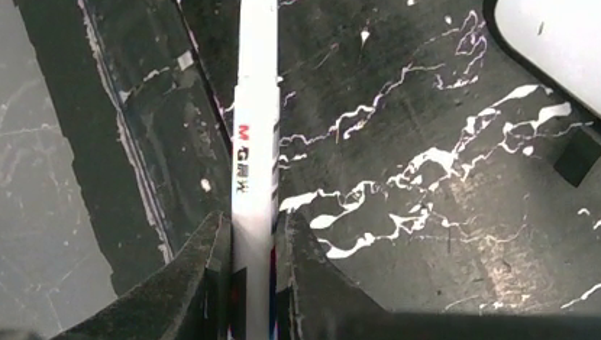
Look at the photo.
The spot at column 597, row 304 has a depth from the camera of 11 inches.
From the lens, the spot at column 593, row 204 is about 11 inches away.
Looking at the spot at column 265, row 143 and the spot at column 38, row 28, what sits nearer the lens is the spot at column 265, row 143.
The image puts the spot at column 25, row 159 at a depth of 17 inches.
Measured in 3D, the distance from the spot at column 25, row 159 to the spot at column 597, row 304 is 15 inches.
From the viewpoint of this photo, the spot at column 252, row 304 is 5 inches away.
